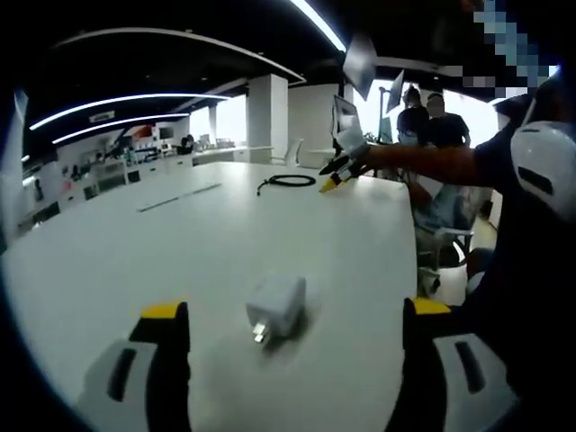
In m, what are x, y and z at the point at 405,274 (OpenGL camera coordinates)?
(0.142, -0.070, -0.205)

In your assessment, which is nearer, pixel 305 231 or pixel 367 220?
pixel 305 231

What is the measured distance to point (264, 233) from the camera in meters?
0.307

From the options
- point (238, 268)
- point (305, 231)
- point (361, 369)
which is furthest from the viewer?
point (305, 231)

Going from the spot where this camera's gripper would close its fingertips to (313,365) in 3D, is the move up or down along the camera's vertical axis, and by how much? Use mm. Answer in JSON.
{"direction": "down", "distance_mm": 59}

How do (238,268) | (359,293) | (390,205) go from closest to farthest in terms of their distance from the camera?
(359,293)
(238,268)
(390,205)

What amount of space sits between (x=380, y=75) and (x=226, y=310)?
5.290 metres

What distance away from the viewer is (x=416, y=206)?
86.2cm

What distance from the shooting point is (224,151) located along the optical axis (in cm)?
298.3

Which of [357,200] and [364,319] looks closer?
[364,319]

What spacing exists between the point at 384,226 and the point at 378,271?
143 millimetres

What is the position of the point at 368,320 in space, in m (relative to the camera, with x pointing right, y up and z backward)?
(0.070, -0.094, -0.149)

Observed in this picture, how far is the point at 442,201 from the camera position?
776 mm

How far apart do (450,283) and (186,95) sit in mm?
6704

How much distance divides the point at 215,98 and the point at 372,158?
23.955ft

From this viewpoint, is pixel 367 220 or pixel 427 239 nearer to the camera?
pixel 367 220

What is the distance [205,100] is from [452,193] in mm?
7737

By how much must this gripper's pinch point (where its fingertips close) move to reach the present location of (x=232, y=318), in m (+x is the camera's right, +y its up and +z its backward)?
(-0.052, -0.040, -0.029)

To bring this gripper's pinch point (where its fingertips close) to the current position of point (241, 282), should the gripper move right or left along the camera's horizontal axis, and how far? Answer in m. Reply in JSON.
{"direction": "left", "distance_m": 0.054}

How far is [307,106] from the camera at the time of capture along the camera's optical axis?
4.982 meters

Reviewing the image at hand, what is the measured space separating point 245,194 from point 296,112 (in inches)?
223.57

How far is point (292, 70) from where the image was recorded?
377.8 centimetres

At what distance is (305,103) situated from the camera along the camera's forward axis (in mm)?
4969

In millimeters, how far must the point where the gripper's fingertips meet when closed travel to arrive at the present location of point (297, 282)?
28

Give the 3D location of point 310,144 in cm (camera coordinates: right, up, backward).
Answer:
(54.4, 218.4, -537.4)

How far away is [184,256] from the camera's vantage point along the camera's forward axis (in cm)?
24.0

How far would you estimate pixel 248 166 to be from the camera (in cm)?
97.3
